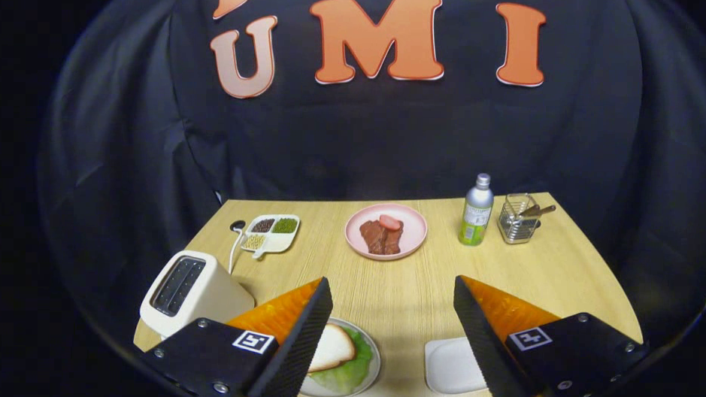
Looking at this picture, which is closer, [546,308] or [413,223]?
[546,308]

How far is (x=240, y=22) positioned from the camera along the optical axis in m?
0.570

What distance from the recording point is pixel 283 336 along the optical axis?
3.44 inches

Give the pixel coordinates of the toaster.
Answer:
(195, 292)

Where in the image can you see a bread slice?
(334, 346)

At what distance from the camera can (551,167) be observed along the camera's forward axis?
0.634 meters

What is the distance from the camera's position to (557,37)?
35.7 cm

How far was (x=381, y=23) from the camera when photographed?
49.5cm

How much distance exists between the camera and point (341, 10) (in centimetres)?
48.9

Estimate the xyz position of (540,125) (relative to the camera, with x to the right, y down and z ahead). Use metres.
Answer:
(0.566, -0.251, 0.563)

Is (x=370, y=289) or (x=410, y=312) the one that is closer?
(x=410, y=312)

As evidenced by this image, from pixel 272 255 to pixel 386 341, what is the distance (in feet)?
1.207

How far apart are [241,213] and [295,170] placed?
0.912 ft

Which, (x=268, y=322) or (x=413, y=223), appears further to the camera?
(x=413, y=223)

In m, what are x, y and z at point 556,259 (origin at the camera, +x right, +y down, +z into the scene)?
(0.458, 0.176, 0.411)

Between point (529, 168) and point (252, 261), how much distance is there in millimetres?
897

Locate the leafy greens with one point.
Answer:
[354, 372]

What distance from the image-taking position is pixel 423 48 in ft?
1.699

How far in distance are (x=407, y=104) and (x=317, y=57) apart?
316mm

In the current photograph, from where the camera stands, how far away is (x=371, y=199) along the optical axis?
88.8cm
